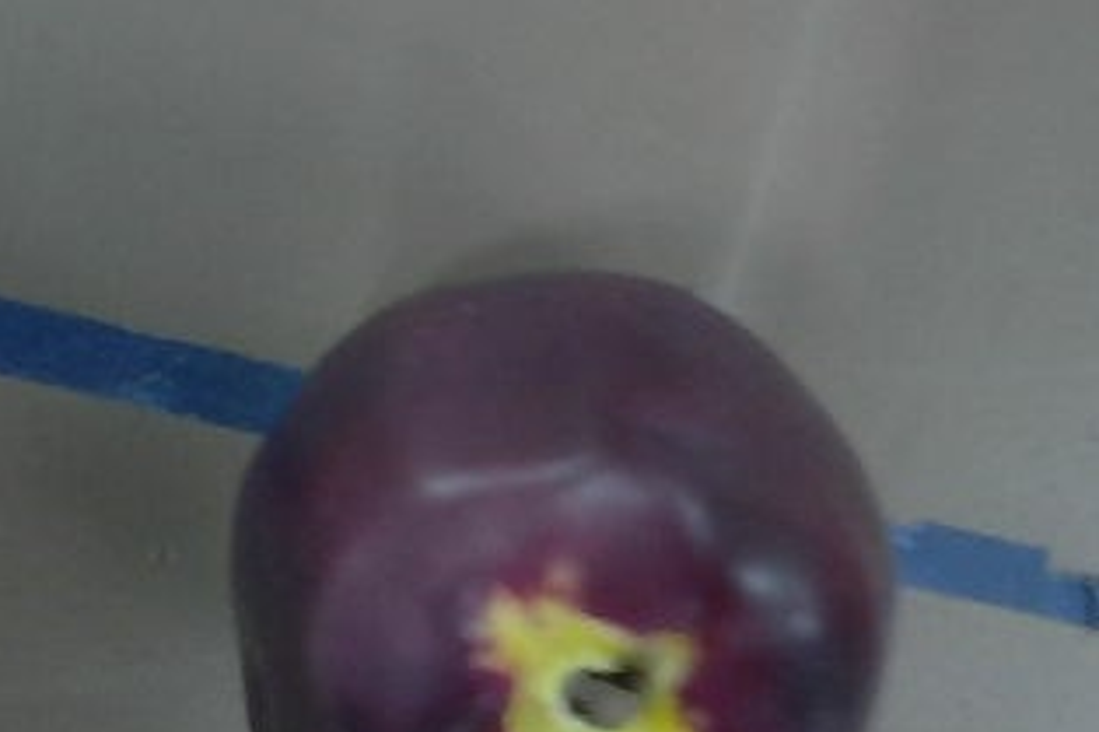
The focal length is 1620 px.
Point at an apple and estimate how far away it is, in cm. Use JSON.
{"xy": [561, 558], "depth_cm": 15.8}
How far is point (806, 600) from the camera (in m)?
0.163
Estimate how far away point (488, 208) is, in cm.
21.4
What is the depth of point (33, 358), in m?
0.209
